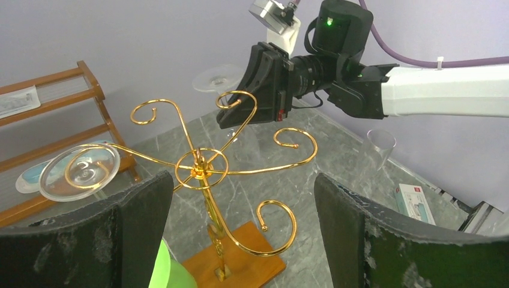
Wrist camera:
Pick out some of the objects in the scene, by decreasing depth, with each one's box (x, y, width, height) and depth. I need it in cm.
- white product box: [395, 184, 40, 41], 59.6 cm
- wooden shelf rack: [0, 61, 140, 166], 42.2 cm

